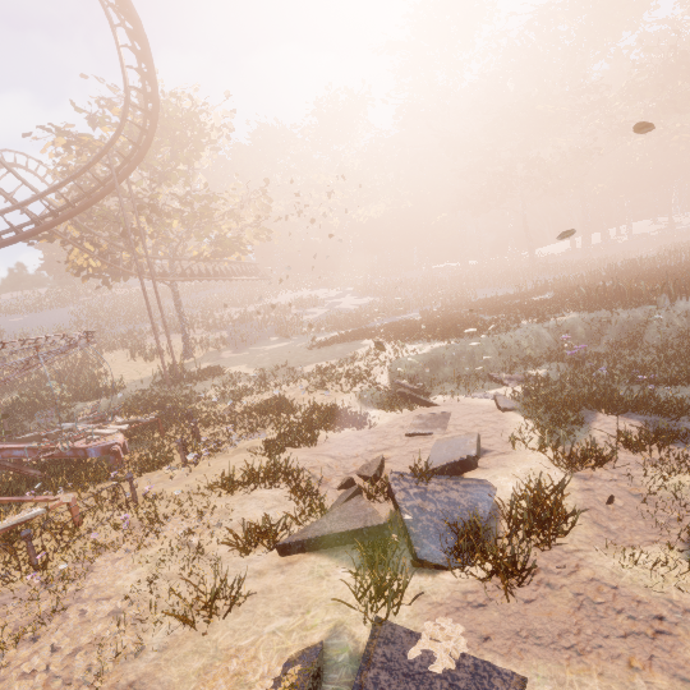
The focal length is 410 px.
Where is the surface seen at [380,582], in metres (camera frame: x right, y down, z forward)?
(0.44, 2.93, 5.10)

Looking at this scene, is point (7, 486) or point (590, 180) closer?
point (7, 486)

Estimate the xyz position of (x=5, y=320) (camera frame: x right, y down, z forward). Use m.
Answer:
(-45.04, -3.33, 55.14)

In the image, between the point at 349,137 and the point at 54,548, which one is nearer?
the point at 54,548

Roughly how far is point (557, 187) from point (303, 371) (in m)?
52.3

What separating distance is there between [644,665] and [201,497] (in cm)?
730

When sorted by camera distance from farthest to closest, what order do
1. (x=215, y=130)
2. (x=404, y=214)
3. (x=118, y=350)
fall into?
1. (x=404, y=214)
2. (x=118, y=350)
3. (x=215, y=130)

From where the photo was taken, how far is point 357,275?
208 ft

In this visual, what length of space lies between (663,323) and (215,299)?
54.2 metres

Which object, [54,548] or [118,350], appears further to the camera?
[118,350]

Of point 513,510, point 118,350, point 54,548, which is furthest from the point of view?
point 118,350

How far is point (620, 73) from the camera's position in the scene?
70.5 metres

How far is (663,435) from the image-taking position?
24.0 ft

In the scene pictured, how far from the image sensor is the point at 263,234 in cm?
3246

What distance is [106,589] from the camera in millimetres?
6122

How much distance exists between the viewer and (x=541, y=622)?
4.38 metres

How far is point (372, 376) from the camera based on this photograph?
49.7 feet

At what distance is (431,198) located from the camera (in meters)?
65.4

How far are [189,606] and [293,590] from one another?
1.34m

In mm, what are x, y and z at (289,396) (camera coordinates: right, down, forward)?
(-2165, 2015, 16040)

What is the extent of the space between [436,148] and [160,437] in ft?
182

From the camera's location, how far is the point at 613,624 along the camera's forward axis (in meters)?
4.18

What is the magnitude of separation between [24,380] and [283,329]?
20.7m
